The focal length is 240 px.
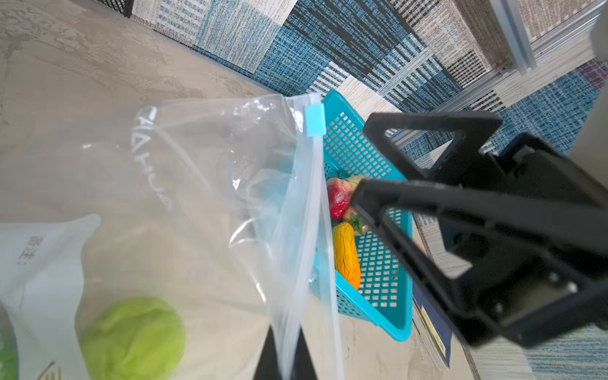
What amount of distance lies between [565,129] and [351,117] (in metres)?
0.498

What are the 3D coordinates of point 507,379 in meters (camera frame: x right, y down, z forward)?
(0.478, 0.419, 0.600)

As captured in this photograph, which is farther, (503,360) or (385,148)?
(503,360)

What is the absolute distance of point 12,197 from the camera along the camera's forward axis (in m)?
0.198

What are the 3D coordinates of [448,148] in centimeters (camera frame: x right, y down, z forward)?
(10.0, -2.7, 17.6)

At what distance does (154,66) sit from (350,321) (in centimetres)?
49.2

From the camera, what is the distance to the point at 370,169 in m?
0.561

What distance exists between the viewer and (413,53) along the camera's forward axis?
59.5cm

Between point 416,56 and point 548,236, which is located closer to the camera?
point 548,236

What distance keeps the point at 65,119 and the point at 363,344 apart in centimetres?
50.3

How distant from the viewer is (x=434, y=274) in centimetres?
11.3

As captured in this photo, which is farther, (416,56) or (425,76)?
(425,76)

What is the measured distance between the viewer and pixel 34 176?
214 mm

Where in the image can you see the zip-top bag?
(194, 162)

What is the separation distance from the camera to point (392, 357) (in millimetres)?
438

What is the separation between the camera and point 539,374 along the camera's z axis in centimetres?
56.6

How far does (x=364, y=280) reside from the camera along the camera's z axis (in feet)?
1.352

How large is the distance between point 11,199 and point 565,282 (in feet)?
1.201
